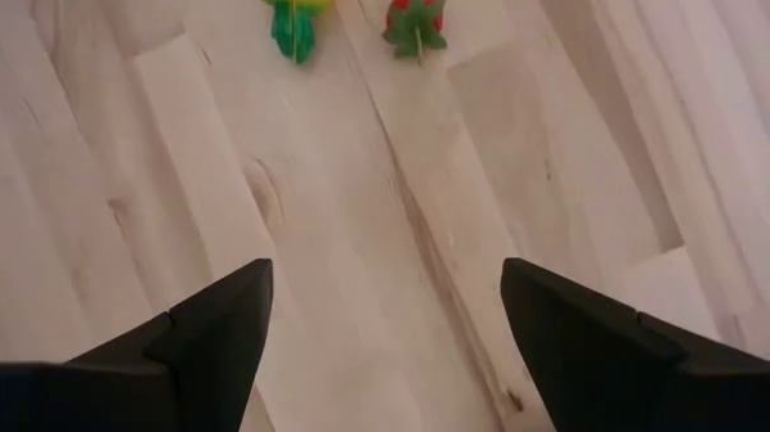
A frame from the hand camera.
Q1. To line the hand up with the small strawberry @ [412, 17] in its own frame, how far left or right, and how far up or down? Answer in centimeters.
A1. Move the gripper 2.0 cm to the right and 7.1 cm up.

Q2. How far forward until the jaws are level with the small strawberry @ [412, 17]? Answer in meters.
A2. 0.150 m or so.

